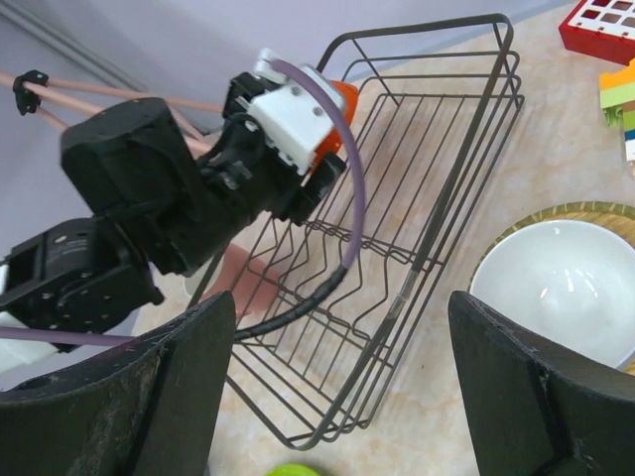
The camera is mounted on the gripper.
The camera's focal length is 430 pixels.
In this photo, the way the whitish cup at pixel 563,288 must go, left or right, to reach the rack at pixel 409,198 is left.
The rack at pixel 409,198 is the target; the vertical direction the whitish cup at pixel 563,288 needs to travel in the image is up.
the rack at pixel 409,198 is the destination; in depth from the camera, the whitish cup at pixel 563,288 goes farther
